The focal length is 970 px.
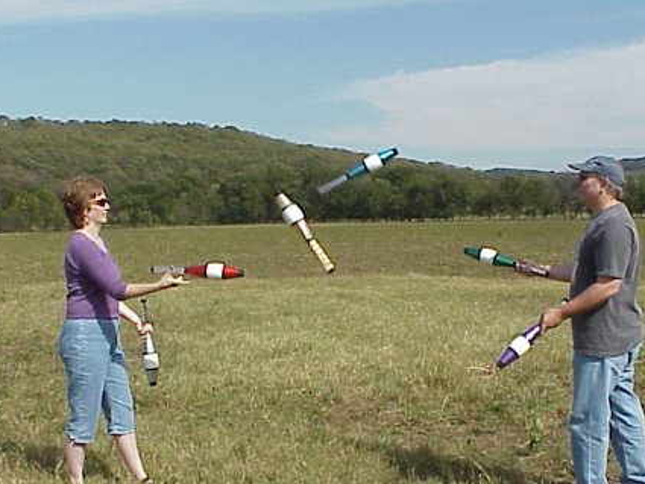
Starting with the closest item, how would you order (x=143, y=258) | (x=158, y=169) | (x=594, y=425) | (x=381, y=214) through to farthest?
1. (x=594, y=425)
2. (x=381, y=214)
3. (x=143, y=258)
4. (x=158, y=169)

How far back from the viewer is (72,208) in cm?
687

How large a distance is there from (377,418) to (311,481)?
232 cm

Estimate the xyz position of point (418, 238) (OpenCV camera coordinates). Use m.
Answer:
(6.03, -0.19, 61.01)

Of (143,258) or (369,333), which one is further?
(143,258)

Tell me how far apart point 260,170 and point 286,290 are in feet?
23.5

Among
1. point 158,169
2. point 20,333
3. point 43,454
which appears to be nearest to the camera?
point 43,454

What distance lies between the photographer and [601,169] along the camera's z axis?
6.27 meters

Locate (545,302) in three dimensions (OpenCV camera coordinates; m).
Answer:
(4.64, 1.26, 20.10)

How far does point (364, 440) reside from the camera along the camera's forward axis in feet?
27.0

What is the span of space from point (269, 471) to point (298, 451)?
564 mm

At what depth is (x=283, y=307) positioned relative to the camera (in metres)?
18.3

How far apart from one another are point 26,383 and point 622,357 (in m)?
7.44

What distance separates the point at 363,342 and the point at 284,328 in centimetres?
211

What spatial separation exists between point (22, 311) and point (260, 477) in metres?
12.7

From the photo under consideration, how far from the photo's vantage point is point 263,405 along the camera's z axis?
963 centimetres

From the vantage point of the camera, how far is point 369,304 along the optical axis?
63.2ft

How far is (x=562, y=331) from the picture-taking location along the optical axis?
13.6 metres

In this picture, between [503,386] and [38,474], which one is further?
[503,386]

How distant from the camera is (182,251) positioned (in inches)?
2119

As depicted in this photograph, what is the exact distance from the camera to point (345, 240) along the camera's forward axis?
6043cm

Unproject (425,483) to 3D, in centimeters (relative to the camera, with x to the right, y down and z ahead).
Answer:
(73, 171, 685)

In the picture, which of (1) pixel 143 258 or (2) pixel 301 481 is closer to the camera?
(2) pixel 301 481
